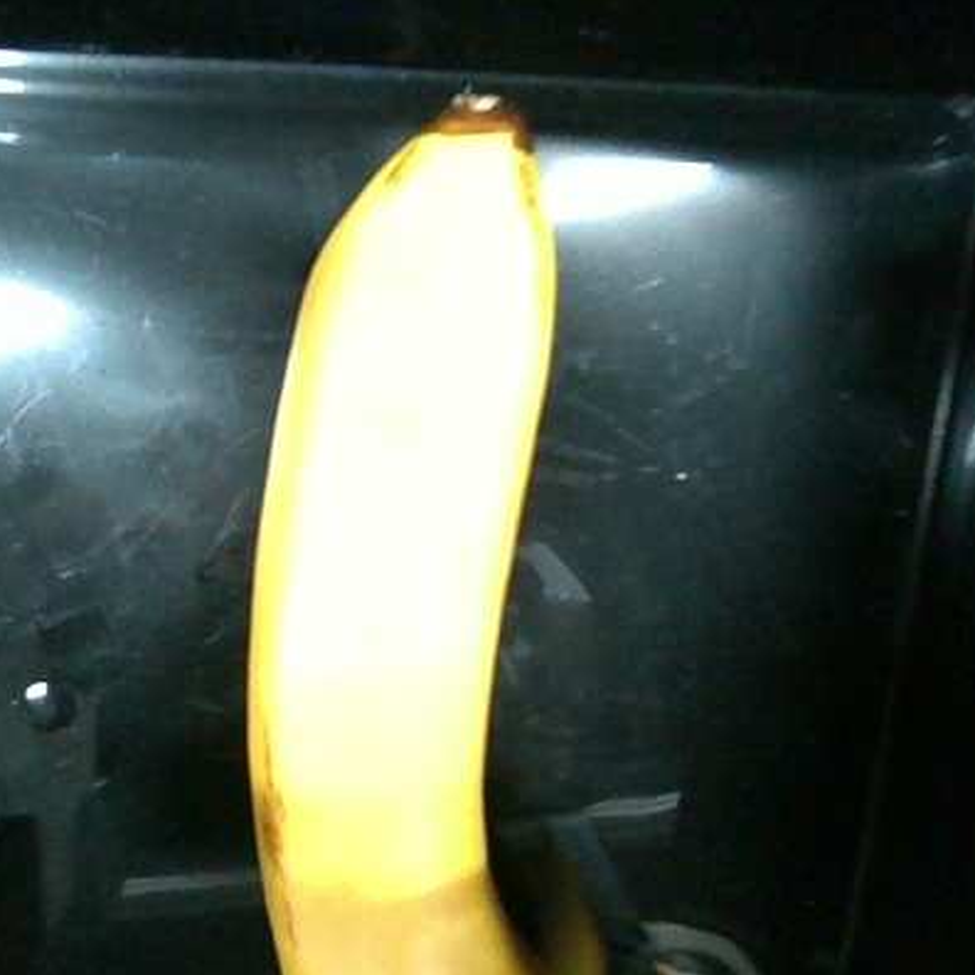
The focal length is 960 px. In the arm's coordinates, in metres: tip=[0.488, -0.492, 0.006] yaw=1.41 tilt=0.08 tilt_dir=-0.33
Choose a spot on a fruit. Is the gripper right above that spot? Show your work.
Fruit: at (281, 892)
Going straight down, the gripper lands at: (290, 878)
Offset right in the image: about 0.001 m
Offset up in the image: about 0.016 m
Image right, in the arm's axes = (cos(yaw), sin(yaw)) = (cos(1.41), sin(1.41)) = (0.160, 0.987)
Image up, in the arm's axes = (-sin(yaw), cos(yaw)) = (-0.987, 0.160)
Move = offset right * image right + offset up * image up = 0.001 * (0.160, 0.987) + 0.016 * (-0.987, 0.160) = (-0.016, 0.004) m
Target = tip + move = (0.488, -0.492) + (-0.016, 0.004) = (0.472, -0.488) m
Distance to move = sqrt((-0.016)^2 + 0.004^2) = 0.016 m
Lined up (within 0.02 m)? 0.016 < 0.02, so yes
